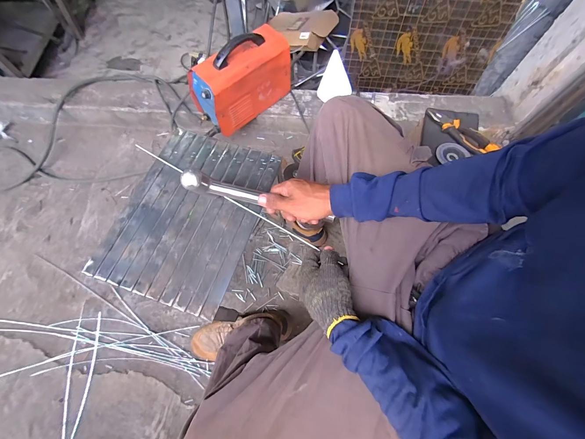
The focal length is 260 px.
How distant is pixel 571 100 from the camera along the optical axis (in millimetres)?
788

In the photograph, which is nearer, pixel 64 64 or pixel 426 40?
pixel 426 40

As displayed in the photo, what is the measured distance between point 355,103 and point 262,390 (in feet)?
1.573

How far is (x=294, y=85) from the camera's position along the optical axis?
1.278 m

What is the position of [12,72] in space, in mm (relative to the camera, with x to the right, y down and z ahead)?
(-1423, -748, 1307)

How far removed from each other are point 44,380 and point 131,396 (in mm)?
260

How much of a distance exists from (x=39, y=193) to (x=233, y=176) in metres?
0.917

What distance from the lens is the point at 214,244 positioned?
47.6 centimetres

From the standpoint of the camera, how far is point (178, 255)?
46.8cm

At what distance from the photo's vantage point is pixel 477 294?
0.996 ft

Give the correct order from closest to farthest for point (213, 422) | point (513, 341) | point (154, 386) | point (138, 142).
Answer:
point (513, 341) < point (213, 422) < point (154, 386) < point (138, 142)

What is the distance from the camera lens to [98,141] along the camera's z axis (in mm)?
1035

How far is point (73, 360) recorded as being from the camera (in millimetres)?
746

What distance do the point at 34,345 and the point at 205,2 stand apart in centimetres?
221.7

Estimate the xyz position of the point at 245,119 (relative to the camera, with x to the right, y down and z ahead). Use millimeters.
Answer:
(-170, -359, 925)

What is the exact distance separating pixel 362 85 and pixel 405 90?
0.602ft

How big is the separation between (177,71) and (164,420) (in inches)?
67.61

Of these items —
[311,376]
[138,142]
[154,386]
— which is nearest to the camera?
[311,376]

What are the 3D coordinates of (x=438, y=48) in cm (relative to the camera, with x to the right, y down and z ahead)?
(54.6, -63.6, 95.9)

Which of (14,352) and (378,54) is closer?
(14,352)

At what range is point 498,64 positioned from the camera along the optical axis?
3.283ft

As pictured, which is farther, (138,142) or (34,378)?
(138,142)

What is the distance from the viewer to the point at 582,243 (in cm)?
20.2
